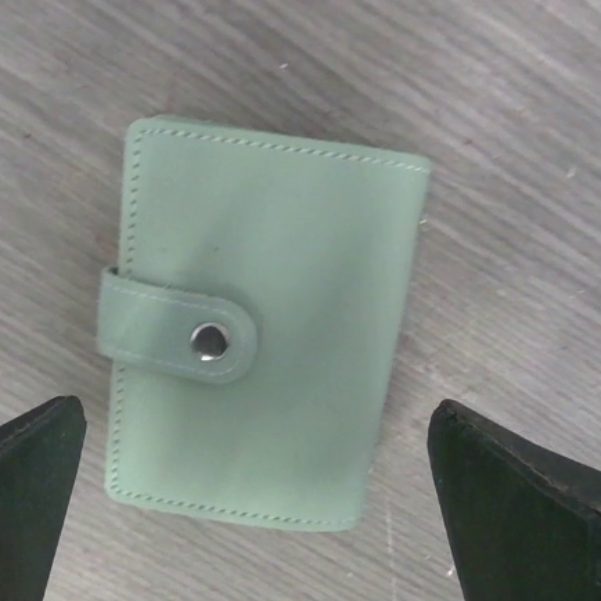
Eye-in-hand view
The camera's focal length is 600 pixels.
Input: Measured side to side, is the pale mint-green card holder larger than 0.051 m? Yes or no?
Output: yes
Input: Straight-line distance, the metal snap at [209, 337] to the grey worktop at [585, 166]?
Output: Around 0.113 m, point to point.
